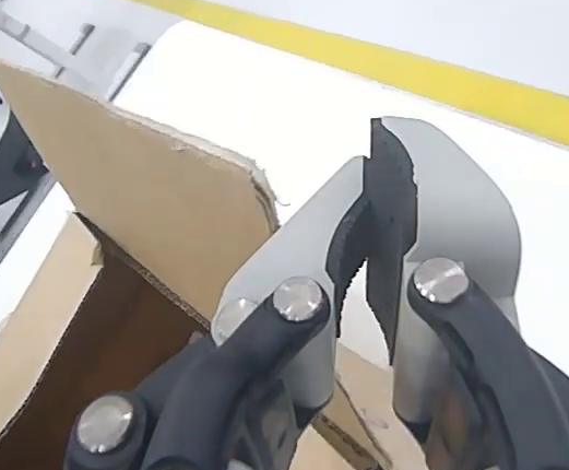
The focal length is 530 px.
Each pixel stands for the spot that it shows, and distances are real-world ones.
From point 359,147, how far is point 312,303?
0.380 metres

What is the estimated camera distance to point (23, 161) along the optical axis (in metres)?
2.158

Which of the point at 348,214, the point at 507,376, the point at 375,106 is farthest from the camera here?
the point at 375,106

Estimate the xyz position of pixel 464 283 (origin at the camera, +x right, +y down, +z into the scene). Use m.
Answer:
(0.028, 0.008, 0.082)

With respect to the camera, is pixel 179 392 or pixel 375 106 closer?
pixel 179 392

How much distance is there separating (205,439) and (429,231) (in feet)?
0.155

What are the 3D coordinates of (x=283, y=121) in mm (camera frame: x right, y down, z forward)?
(-4, -114, 537)

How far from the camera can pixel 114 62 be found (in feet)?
7.481

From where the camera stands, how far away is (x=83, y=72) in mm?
2412

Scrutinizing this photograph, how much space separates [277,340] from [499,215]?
0.044 m

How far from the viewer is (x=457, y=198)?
9.2cm

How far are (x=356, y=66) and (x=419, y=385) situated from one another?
1.380 metres

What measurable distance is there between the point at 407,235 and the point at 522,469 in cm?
4.4

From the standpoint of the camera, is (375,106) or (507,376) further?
(375,106)

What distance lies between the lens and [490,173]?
357mm

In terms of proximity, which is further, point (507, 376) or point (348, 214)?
point (348, 214)

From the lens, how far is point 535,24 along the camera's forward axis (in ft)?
3.451

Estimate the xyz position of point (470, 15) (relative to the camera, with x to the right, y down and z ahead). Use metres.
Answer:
(0.443, -0.533, 1.180)

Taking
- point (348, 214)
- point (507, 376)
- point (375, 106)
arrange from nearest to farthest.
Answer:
point (507, 376) < point (348, 214) < point (375, 106)

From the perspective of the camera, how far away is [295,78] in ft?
1.789

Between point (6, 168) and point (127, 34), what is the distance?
2.383 ft

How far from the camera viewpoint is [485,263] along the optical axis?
0.294 feet

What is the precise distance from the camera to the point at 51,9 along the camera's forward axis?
10.025 ft
